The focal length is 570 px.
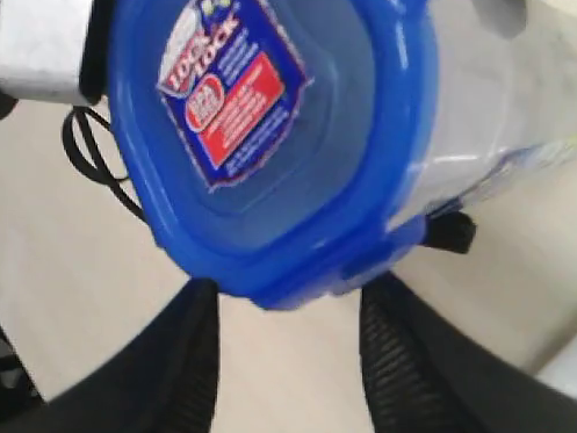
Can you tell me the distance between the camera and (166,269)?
0.350 meters

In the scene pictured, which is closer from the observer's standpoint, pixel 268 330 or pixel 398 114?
pixel 398 114

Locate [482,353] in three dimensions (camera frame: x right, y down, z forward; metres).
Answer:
(0.028, 0.020, 0.085)

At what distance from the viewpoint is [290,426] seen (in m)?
0.303

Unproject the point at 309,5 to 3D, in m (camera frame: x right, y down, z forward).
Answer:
(0.003, -0.033, 0.089)

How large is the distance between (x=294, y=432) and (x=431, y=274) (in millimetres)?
109

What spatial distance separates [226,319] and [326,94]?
9.87 inches

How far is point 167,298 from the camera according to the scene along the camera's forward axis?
1.147 ft

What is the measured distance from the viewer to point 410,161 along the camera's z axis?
8.1 centimetres

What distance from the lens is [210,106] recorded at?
0.108 m

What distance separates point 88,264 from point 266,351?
14.7 centimetres

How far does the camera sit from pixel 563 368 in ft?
0.799

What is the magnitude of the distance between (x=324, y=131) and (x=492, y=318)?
0.649 feet

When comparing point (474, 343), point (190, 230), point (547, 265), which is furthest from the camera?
point (547, 265)

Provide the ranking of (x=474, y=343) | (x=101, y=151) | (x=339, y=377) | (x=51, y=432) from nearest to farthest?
(x=51, y=432), (x=474, y=343), (x=339, y=377), (x=101, y=151)

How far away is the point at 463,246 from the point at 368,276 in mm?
167

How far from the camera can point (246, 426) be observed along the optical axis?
316 millimetres

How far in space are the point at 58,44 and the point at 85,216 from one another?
0.904ft

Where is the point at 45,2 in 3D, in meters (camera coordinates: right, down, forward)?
(-0.055, -0.049, 0.127)

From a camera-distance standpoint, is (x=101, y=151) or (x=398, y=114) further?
(x=101, y=151)

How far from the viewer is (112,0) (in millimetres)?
126

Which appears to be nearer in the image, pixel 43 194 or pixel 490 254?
pixel 490 254

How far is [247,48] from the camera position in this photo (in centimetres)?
10.0
